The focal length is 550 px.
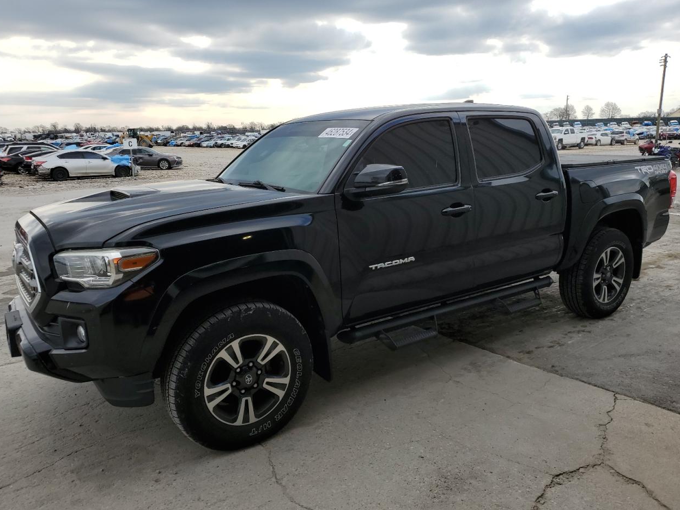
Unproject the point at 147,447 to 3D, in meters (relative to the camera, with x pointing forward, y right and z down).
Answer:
(3.19, -1.12, 1.12)

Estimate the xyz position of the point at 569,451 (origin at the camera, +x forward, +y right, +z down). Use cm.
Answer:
(300, 127, 109)

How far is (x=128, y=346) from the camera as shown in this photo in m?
2.68

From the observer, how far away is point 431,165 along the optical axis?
3820 millimetres

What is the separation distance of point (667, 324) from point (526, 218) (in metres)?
1.87

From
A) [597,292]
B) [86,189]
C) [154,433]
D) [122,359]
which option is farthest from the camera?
[86,189]

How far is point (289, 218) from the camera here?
10.3ft

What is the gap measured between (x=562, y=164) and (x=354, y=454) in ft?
11.2

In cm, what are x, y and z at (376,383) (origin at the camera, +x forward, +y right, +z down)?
(394, 27, 93)

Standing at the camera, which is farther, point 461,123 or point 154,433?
point 461,123

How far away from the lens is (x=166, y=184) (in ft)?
13.2

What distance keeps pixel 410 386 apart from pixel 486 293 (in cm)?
100

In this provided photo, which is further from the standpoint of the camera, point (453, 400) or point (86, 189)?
point (86, 189)

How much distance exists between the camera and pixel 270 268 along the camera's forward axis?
303 cm

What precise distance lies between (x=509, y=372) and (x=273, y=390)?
1897 mm

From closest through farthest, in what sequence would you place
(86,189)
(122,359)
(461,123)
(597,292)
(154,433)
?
(122,359)
(154,433)
(461,123)
(597,292)
(86,189)

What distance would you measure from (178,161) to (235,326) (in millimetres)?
30461

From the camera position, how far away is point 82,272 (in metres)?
2.68

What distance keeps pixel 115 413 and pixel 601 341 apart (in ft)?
12.6

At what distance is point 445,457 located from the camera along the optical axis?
2.98 meters

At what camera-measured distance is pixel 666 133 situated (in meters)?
52.7

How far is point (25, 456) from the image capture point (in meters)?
3.10
